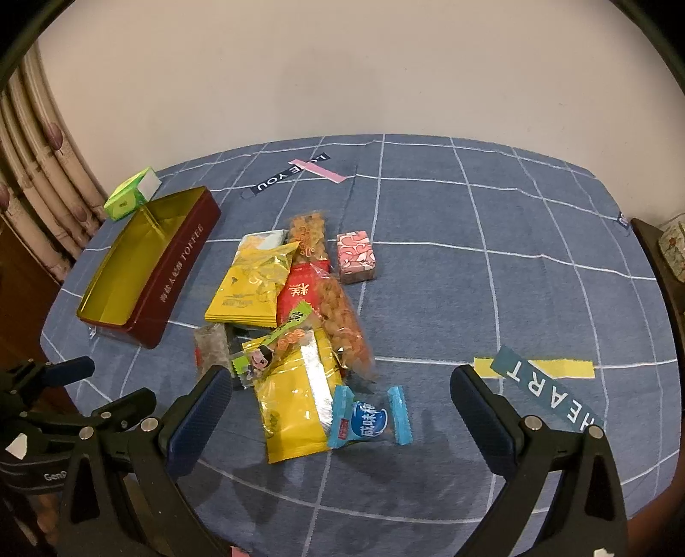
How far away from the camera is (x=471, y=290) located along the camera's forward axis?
0.735 ft

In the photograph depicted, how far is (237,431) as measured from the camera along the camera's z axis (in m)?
0.18

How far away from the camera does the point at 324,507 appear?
142mm

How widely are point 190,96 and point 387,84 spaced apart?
0.43 metres

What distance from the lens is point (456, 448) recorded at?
15.3 centimetres

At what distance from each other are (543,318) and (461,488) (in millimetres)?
166

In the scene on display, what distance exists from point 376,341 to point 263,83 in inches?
20.04

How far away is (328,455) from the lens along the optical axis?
0.17m

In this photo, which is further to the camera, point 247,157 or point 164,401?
point 247,157

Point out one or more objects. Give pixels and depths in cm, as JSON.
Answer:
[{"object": "blue candy", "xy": [368, 422], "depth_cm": 15.4}, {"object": "blue checked cloth", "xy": [471, 279], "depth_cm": 23.2}, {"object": "pink box", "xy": [356, 256], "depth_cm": 23.8}, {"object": "long yellow packet", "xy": [296, 399], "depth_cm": 17.5}]

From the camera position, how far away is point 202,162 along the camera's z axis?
20.33 inches

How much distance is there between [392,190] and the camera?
324mm

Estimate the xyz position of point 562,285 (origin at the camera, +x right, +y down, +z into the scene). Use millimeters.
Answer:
(234, -6, 207)

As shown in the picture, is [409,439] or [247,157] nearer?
[409,439]

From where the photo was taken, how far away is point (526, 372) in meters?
0.17

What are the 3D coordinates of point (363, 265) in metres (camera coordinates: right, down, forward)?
(0.020, -0.023, 0.234)

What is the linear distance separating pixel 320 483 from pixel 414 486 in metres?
0.07
